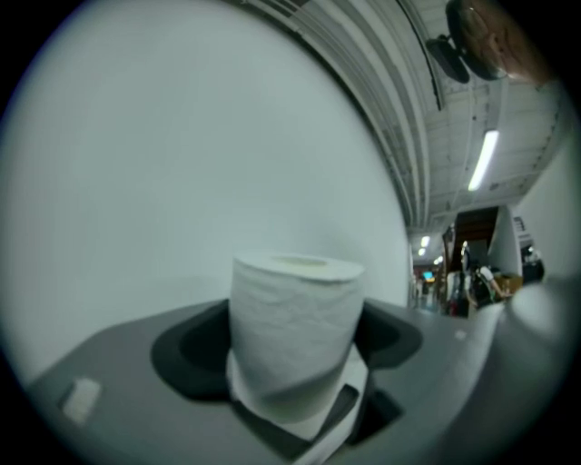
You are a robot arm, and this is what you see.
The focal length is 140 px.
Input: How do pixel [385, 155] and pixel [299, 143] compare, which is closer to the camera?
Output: pixel [299, 143]
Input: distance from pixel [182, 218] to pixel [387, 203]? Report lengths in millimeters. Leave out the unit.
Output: 1099
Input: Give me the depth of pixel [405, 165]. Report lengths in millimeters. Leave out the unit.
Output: 1339
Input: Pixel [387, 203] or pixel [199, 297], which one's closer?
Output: pixel [199, 297]
